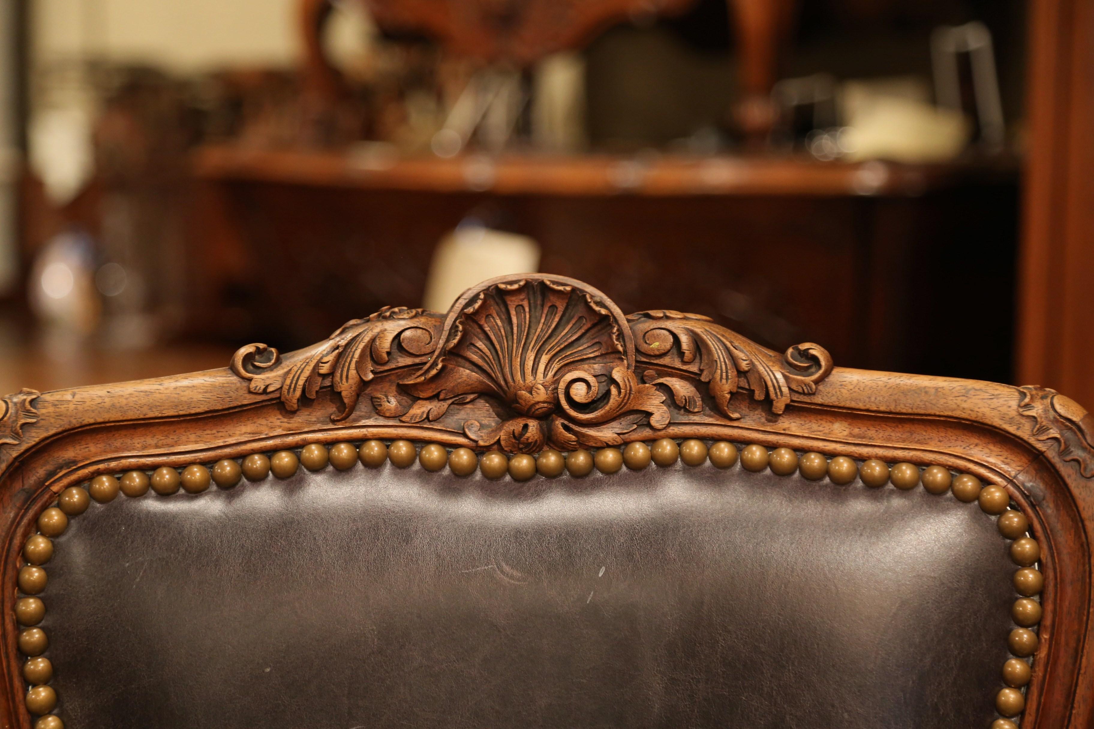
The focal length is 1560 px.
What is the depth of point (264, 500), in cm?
114.1
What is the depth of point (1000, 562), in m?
1.126
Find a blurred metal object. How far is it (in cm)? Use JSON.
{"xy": [968, 78], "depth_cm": 276.8}
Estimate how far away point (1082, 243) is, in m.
1.766
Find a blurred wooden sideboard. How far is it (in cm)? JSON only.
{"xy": [631, 245], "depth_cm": 212.1}
